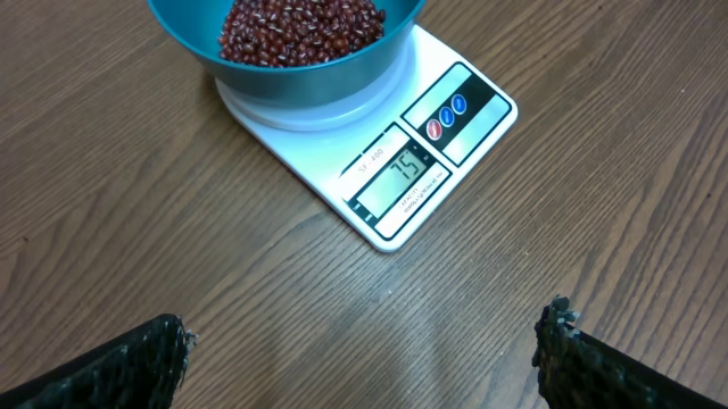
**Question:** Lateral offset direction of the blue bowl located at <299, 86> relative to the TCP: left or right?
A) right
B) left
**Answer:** B

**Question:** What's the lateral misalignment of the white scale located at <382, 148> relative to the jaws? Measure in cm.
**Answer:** right 1.2 cm

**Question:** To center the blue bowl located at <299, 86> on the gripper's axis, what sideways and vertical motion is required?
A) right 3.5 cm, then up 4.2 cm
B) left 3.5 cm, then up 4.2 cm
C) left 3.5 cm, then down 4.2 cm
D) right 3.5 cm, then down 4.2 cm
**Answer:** B

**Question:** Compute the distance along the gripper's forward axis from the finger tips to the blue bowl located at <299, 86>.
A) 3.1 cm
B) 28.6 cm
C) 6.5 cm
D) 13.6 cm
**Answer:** D

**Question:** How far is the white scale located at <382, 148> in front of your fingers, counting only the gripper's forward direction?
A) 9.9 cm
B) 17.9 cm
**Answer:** B

